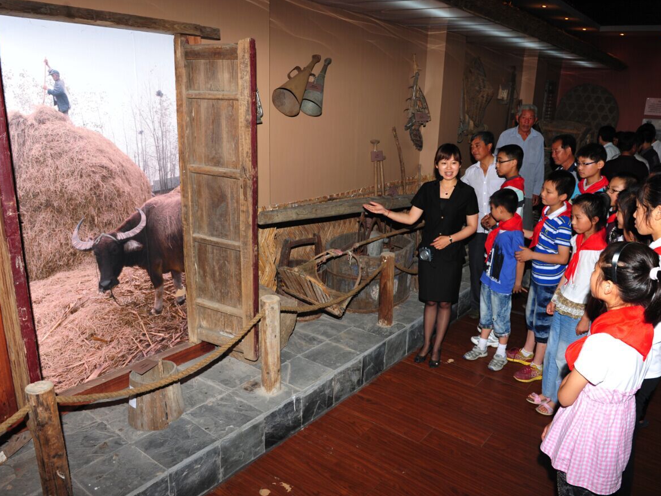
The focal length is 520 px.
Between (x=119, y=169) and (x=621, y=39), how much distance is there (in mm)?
12935

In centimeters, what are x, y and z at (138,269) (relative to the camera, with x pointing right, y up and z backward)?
(-168, -18, -459)

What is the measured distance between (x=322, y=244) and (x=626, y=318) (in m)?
4.58

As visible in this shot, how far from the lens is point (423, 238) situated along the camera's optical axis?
16.1 feet

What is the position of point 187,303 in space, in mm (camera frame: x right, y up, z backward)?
(-1358, -527, -4969)

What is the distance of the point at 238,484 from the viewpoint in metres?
3.71

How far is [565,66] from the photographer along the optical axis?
41.9 feet

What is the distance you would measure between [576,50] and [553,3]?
3.64ft

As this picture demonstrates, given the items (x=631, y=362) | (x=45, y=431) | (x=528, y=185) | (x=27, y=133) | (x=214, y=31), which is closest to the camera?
(x=631, y=362)

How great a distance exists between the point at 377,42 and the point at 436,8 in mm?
1232

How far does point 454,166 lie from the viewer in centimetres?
458

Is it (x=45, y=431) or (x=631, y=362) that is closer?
(x=631, y=362)

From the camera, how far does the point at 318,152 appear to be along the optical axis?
259 inches

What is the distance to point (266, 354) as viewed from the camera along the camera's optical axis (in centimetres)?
421

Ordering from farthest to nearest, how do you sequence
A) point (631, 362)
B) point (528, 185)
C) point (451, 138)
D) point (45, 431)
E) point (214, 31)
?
point (451, 138)
point (528, 185)
point (214, 31)
point (45, 431)
point (631, 362)

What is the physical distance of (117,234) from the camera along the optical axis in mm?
4374

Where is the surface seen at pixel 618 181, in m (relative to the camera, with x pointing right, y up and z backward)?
(2.42, 0.56, -4.27)

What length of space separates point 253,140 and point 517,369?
352cm

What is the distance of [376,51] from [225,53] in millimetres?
3535

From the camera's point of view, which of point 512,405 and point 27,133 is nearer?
point 27,133

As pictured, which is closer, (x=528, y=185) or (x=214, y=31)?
(x=214, y=31)

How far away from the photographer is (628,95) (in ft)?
41.3

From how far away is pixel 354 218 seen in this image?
738 cm
